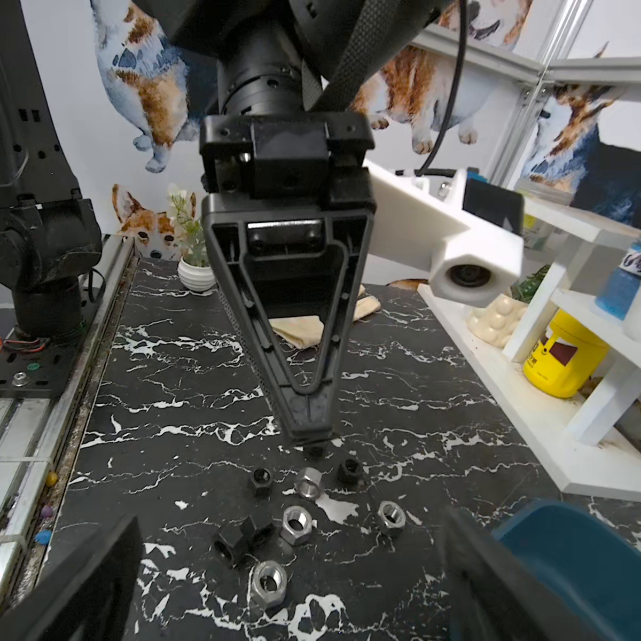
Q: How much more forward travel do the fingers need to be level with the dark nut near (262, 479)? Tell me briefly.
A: 166 millimetres forward.
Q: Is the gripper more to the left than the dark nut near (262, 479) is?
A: no
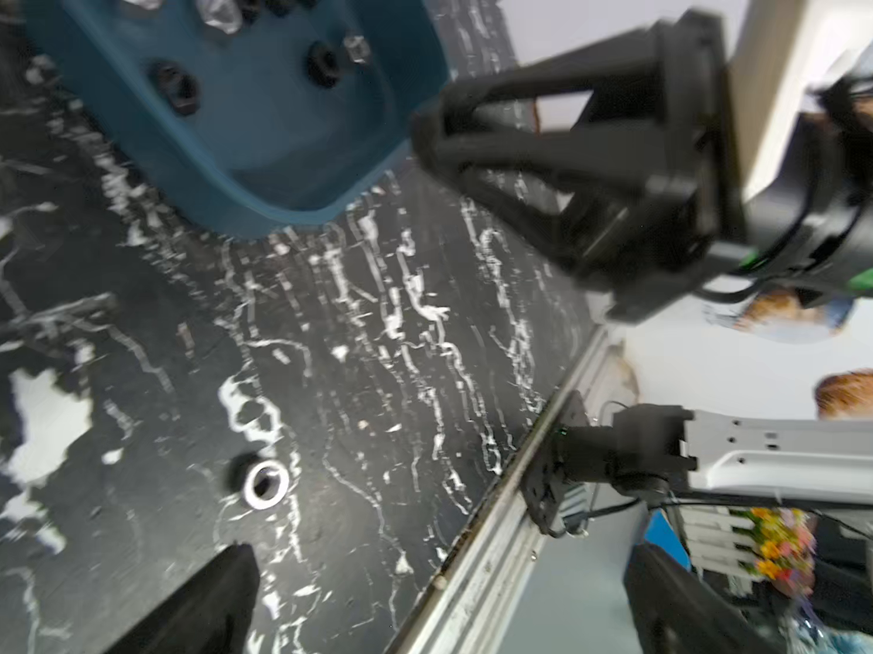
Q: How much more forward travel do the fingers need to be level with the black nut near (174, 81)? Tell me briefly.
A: 179 millimetres forward.
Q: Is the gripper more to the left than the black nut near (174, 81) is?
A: no
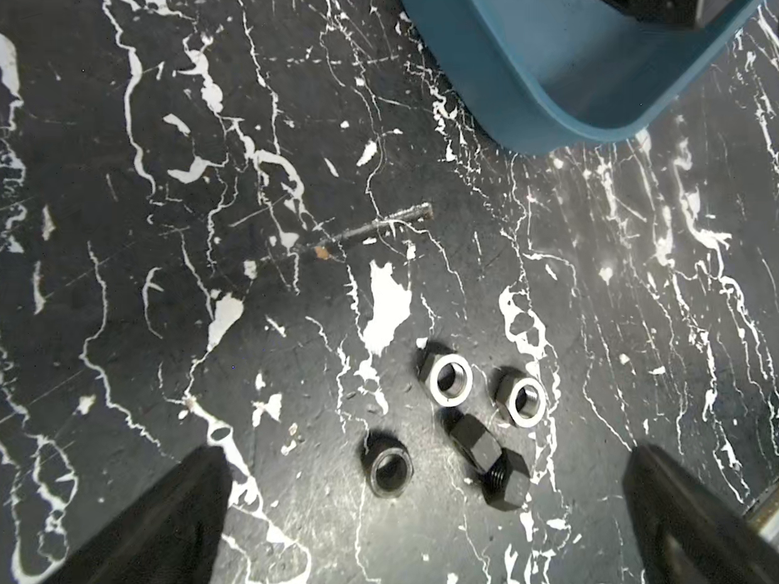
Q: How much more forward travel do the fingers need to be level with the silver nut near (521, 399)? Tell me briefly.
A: 106 millimetres forward.
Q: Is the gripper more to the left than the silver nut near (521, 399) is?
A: yes
